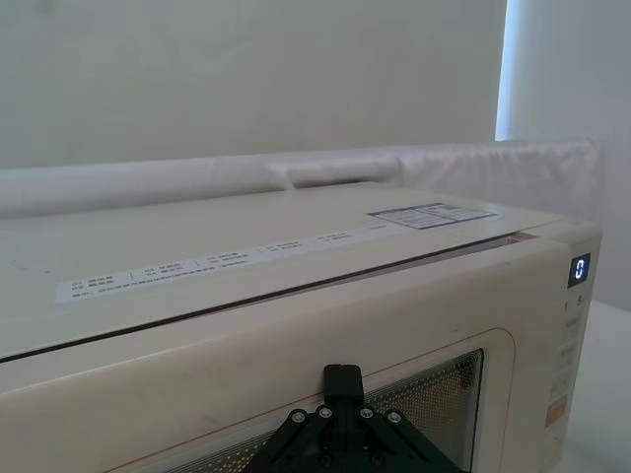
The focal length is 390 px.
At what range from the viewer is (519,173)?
0.718 meters

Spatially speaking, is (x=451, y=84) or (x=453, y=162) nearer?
(x=453, y=162)

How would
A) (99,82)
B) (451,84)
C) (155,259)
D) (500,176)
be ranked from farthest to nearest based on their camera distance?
(451,84) > (500,176) > (99,82) > (155,259)

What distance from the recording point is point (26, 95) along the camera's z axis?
1.381 feet

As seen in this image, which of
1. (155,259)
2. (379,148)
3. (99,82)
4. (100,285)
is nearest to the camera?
(100,285)

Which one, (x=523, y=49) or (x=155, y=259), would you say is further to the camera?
(x=523, y=49)

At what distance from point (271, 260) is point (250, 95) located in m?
0.401

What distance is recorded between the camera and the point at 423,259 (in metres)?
0.230

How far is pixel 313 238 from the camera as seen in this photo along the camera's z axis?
271mm

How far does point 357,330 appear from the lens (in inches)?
7.16

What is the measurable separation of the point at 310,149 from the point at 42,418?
0.540 meters

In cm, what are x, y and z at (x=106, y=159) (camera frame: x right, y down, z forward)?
(-25.8, -9.4, 47.3)

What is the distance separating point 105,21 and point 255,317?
1.482 feet

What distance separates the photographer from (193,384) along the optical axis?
157 mm

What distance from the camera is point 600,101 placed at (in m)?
0.798

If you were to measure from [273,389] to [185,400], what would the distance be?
0.036 m

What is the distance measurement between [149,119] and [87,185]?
5.96 inches

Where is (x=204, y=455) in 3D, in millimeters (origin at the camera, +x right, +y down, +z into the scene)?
(-48, 91, 162)

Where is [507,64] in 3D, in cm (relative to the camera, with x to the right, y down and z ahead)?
(43.3, -39.6, 89.2)

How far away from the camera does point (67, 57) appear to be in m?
0.434

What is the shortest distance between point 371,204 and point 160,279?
232mm

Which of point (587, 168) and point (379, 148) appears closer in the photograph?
point (379, 148)

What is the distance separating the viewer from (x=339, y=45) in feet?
2.060
